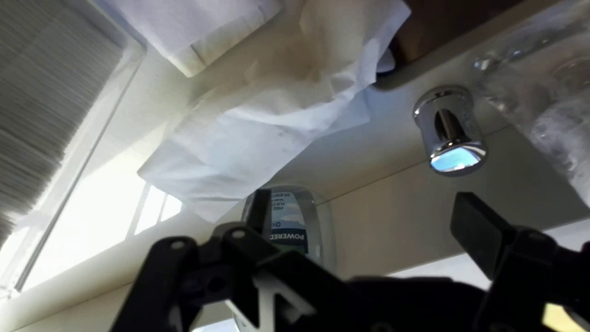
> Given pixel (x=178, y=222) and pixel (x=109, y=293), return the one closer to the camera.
pixel (x=178, y=222)
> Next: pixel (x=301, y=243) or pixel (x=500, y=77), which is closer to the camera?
pixel (x=500, y=77)
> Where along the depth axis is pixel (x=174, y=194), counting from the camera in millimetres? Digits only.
285
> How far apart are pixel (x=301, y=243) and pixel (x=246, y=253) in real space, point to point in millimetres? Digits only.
218
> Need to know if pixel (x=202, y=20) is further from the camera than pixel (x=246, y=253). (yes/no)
yes
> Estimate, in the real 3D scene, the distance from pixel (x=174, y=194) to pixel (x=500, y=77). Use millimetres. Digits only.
265
